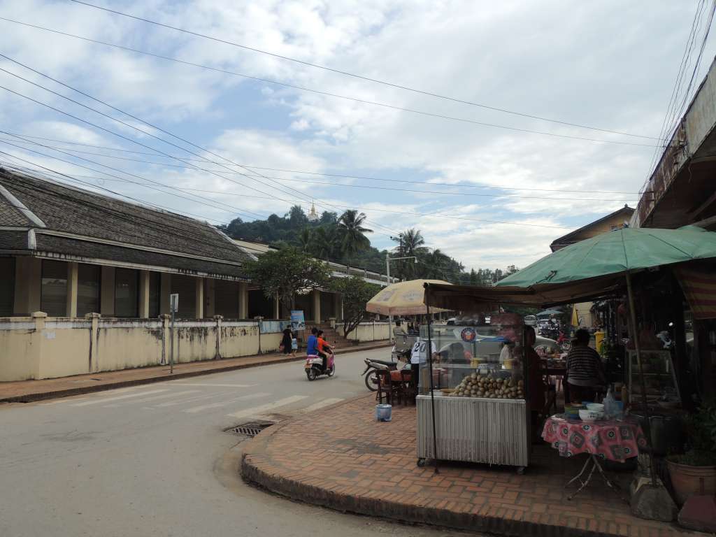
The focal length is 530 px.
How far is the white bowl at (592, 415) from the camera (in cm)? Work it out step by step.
Edges: (578, 415), (603, 415)
Actual span ≈ 24.9 cm
Span in pixels = 603 - 578 = 25 px
Distance = focal length · actual span / span in pixels = 530 · 24.9 / 25 = 527.9 cm
